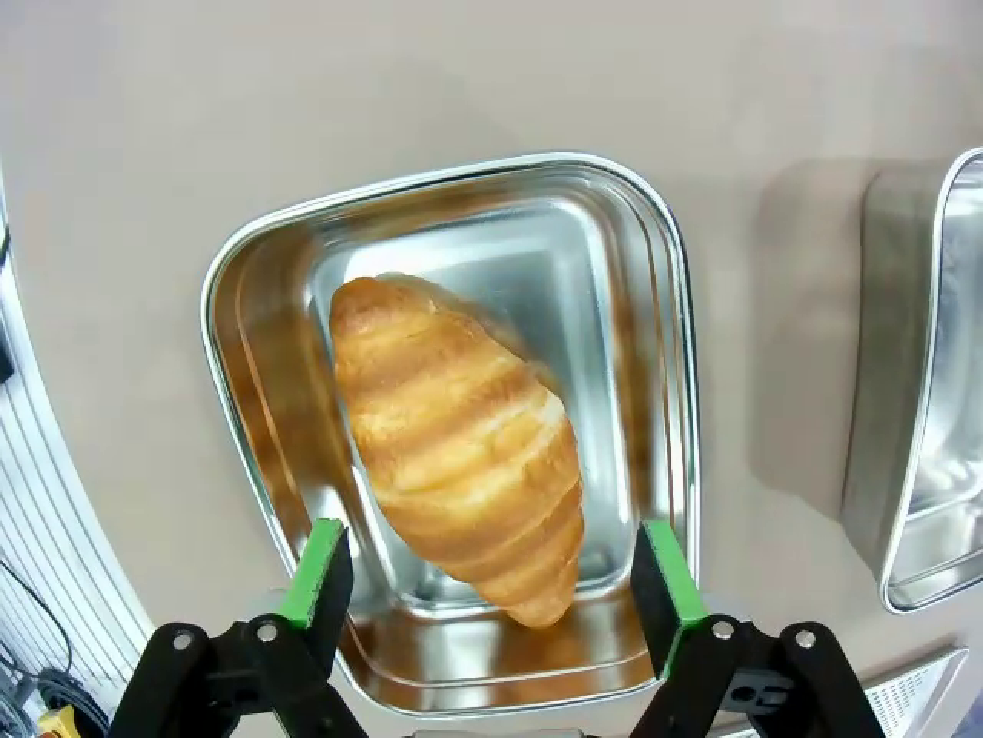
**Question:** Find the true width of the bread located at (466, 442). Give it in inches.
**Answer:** 2.5

